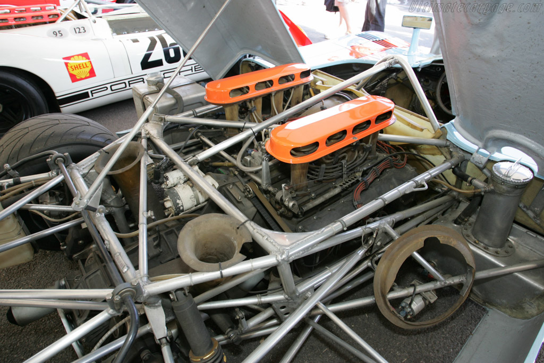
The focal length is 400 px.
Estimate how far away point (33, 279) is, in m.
1.694
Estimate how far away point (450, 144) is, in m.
1.486
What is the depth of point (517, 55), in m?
1.045
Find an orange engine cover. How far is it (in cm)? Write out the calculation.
Pixel: (330, 129)
Edge pixels: (268, 151), (394, 106)
Size in pixels = √((394 − 268)² + (151 − 106)²) = 134 px
Actual size ≈ 42.0 cm
Depth = focal length × actual size / size in pixels = 400 × 42.0 / 134 = 125.4 cm
